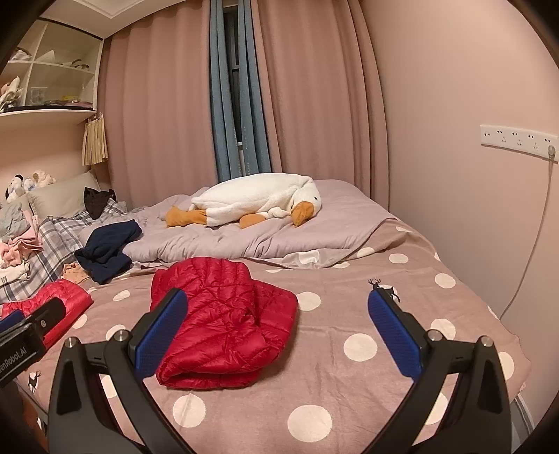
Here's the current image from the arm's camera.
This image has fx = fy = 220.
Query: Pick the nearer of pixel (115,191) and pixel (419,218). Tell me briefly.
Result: It's pixel (419,218).
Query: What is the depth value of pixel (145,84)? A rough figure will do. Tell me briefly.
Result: I'd say 43 inches.
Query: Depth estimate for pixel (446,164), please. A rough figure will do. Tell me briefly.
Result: 31 inches, roughly.
